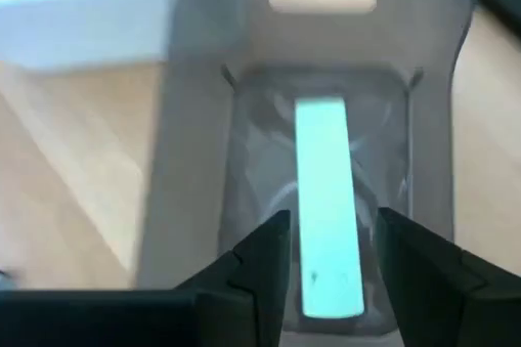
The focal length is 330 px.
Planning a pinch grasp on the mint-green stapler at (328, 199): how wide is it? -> 2.8 cm
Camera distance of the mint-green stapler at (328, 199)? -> 16.5 cm
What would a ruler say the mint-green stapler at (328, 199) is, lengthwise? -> 11.5 cm
